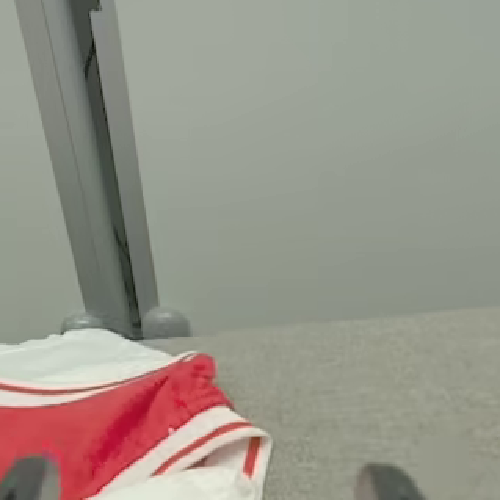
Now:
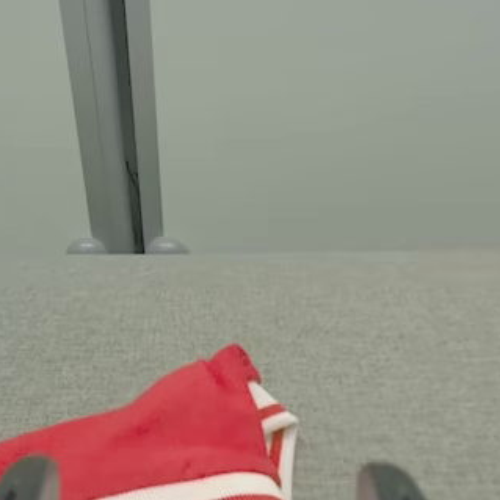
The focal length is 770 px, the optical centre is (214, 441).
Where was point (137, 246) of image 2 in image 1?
[133, 319]
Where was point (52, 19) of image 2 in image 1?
[28, 99]
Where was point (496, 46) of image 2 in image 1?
[487, 87]
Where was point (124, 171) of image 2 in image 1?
[113, 244]
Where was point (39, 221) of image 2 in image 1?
[31, 301]
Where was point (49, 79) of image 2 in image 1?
[29, 159]
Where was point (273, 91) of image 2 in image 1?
[260, 152]
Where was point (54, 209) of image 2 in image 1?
[44, 288]
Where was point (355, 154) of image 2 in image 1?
[349, 208]
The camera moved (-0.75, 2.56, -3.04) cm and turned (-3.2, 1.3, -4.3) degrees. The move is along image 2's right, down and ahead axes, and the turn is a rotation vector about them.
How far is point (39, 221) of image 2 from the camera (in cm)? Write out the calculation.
Same point in image 1: (31, 301)
Lens distortion: small
With the camera's turn undone = (31, 301) rotated by (3.2, -1.3, 4.3) degrees = (23, 241)
Disparity in y = 241 - 221 = 20 px
Pixels from centre = 241 - 441 = -200 px
Depth = (focal length * move down - pixels from centre * move ahead) / disparity = (770 * 2.56 - (-200) * (-3.04)) / 20 = (1971.2 - 608) / 20 = 1363.2 / 20 = 68.2 cm
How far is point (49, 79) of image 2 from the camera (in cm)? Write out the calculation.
Same point in image 1: (29, 159)
Lens distortion: small
With the camera's turn undone = (29, 159) rotated by (3.2, -1.3, 4.3) degrees = (30, 93)
Disparity in x = 30 - 49 = -19 px
Pixels from centre = 30 - 214 = -184 px
Depth = (focal length * move right - pixels from centre * move ahead) / disparity = (770 * (-0.75) - (-184) * (-3.04)) / (-19) = (-577.5 - 559.36) / (-19) = -1136.86 / (-19) = 59.8 cm
